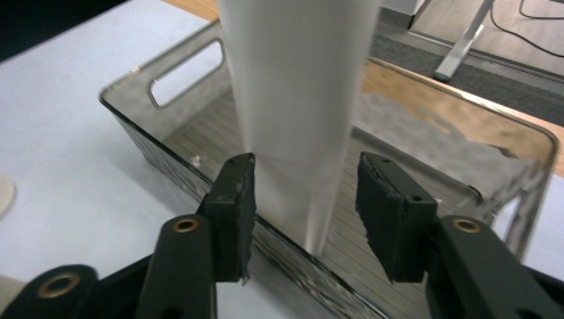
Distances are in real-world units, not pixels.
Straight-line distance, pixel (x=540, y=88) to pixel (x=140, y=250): 1586 mm.
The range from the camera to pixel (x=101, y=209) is 235 mm.
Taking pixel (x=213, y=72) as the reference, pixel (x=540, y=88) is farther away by 909 mm.
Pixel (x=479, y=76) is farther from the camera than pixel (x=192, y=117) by 966 mm.
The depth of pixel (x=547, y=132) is 175 mm.
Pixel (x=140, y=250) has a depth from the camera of 215 mm.
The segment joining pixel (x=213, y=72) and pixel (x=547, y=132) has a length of 267 mm.
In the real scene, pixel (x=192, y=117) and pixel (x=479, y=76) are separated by 1394 mm, point to point.
